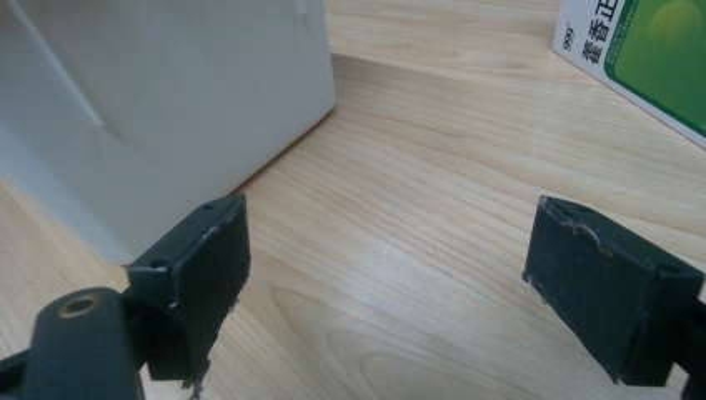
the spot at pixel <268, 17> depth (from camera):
16.3cm
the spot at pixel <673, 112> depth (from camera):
18.3cm
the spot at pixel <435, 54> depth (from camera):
28.1cm
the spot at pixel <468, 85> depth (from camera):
24.0cm
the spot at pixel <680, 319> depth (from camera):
6.2cm
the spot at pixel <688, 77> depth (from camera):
17.2cm
